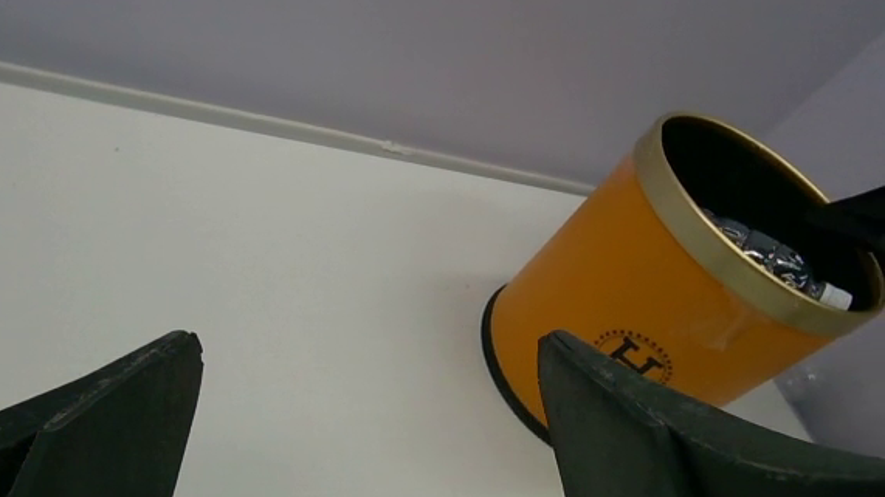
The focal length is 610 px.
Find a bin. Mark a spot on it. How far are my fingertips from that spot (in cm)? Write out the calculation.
Where the fingertips would meet: pixel (369, 339), depth ≈ 14.9 cm
Bin: pixel (622, 319), depth ≈ 46.3 cm
Ahead = object depth − fingertip depth = 46.3 − 14.9 = 31.4 cm
Right of the fingertips ≈ 18.1 cm
Down from the fingertips ≈ 1.9 cm
Straight-line distance = √(ahead² + right² + down²) = √(31.4² + 18.1² + 1.9²) = 36.3 cm
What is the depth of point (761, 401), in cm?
76.1
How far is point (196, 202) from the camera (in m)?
0.574
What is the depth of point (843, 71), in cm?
82.9
